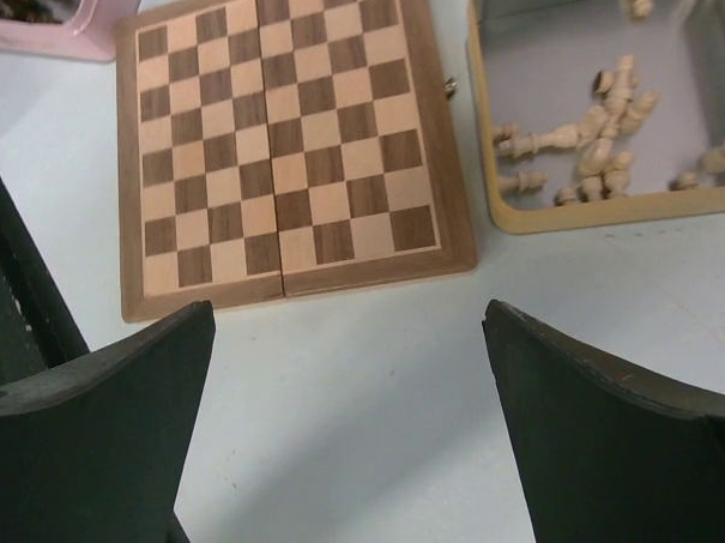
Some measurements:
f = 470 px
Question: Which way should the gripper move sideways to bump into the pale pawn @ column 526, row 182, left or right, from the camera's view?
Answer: right

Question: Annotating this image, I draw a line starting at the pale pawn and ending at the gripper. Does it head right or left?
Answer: left

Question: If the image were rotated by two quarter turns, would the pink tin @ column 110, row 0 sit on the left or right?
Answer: right

